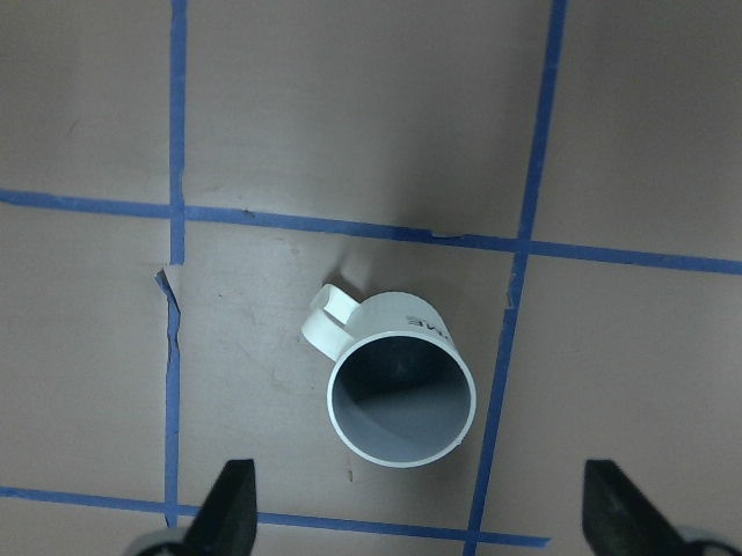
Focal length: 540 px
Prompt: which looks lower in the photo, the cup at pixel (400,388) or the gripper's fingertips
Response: The gripper's fingertips are lower in the photo.

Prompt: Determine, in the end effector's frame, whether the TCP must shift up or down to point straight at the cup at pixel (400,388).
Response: You'd move down.

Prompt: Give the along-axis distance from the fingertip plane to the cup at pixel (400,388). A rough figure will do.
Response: 23 cm ahead.

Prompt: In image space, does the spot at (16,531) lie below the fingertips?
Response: Yep.

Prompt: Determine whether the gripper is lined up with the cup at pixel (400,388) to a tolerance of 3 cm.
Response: Nope.

